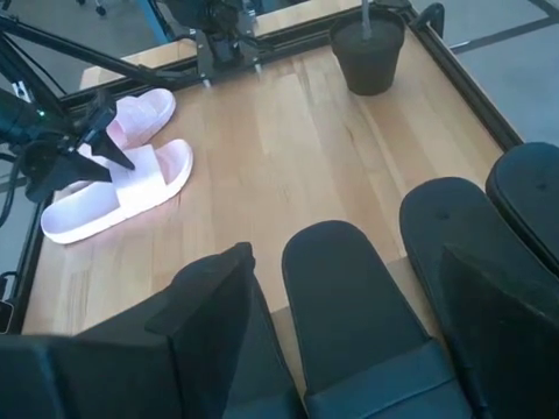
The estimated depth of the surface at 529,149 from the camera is 11.5 in.
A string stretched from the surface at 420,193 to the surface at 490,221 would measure 2.2 in.
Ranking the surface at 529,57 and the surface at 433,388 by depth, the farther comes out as the surface at 529,57.
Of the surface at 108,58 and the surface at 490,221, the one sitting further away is the surface at 108,58.
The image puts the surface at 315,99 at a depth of 26.2 in.
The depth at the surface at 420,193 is 11.8 in.
